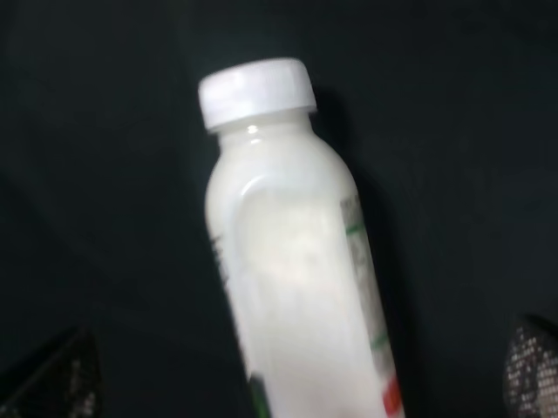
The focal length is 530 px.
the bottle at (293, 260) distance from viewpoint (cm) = 16.2
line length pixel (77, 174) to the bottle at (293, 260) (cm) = 9.6
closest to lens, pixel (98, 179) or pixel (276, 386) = pixel (276, 386)
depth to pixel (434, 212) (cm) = 20.2
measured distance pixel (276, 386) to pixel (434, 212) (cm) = 8.7
